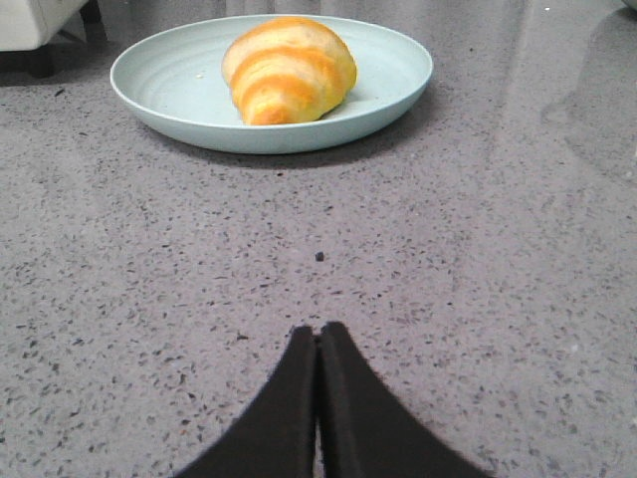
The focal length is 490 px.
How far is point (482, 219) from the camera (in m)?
0.222
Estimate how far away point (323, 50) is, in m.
0.291
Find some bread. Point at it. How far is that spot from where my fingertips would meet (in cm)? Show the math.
Where the fingertips would meet: at (325, 360), depth ≈ 11.7 cm
Bread: at (290, 69), depth ≈ 27.6 cm
Forward = object depth − fingertip depth = 27.6 − 11.7 = 15.9 cm
Right of the fingertips ≈ -1.9 cm
Down from the fingertips ≈ -12.2 cm
Total distance = √(forward² + right² + down²) = √(15.9² + (-1.9)² + (-12.2)²) = 20.1 cm
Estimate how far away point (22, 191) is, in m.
0.243
